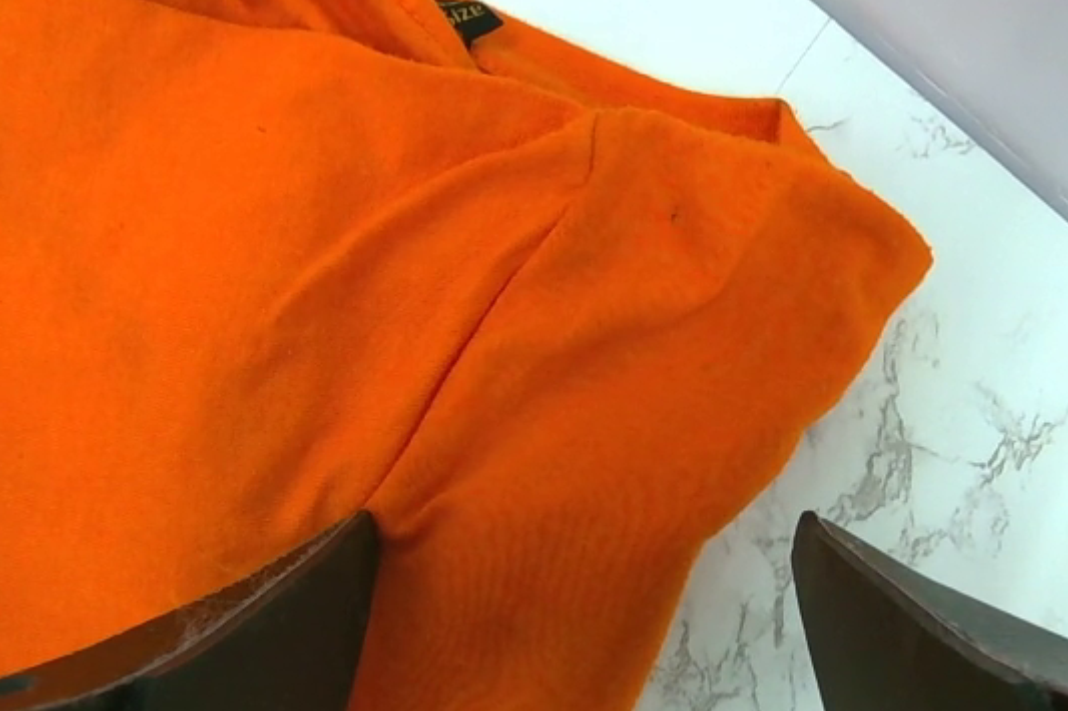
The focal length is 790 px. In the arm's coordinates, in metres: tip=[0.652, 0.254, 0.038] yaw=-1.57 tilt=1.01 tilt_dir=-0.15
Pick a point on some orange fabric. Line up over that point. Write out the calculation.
Orange fabric: pixel (303, 261)
Spot straight below the gripper: (580, 537)
Offset right in the image ≈ -0.052 m
Offset up in the image ≈ 0.052 m
Image right, in the arm's axes = (cos(yaw), sin(yaw)) = (cos(-1.57), sin(-1.57)) = (0.001, -1.000)
Image up, in the arm's axes = (-sin(yaw), cos(yaw)) = (1.000, 0.001)
Move = offset right × image right + offset up × image up = -0.052 × (0.001, -1.000) + 0.052 × (1.000, 0.001) = (0.052, 0.052) m
Target = tip + move = (0.652, 0.254) + (0.052, 0.052) = (0.704, 0.306) m
Length of the move = √(0.052² + 0.052²) = 0.074 m
Lined up before moving (within 0.02 m)? 0.074 ≥ 0.02, so no
